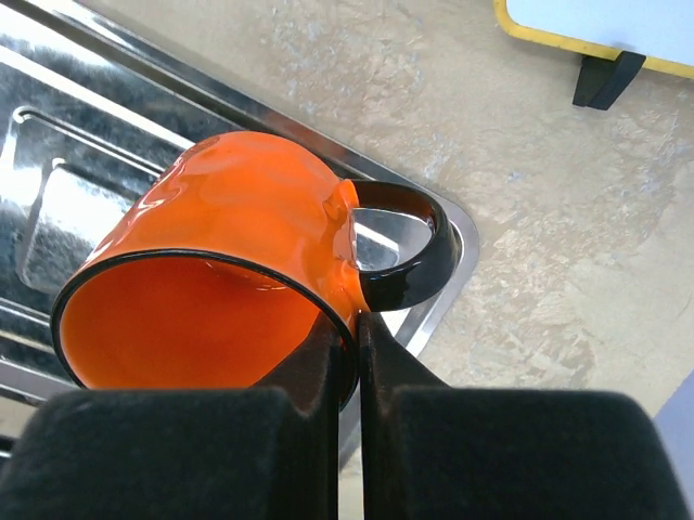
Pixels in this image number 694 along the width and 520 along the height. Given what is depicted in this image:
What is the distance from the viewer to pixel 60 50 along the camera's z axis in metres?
0.229

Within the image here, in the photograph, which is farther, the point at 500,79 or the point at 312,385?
the point at 500,79

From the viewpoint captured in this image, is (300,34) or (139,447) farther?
(300,34)

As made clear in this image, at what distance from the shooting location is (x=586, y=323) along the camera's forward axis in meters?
0.315

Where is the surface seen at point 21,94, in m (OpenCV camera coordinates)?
(-0.186, -0.096, 0.235)

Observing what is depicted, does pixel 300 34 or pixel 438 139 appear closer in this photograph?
pixel 300 34

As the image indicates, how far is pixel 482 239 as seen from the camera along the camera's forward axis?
0.937 feet

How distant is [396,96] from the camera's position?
25.0 cm

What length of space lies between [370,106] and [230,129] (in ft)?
0.273

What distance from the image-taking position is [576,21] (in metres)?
0.211

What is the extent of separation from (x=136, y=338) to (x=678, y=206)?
33.4cm

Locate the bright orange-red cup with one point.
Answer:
[218, 260]

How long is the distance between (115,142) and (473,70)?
8.42 inches

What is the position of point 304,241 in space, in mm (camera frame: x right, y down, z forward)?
(-14, -7, 118)

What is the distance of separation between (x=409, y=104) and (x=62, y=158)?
0.682ft

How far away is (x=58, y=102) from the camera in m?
0.238

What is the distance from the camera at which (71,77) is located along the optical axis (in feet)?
0.766

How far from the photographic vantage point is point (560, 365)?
0.327m
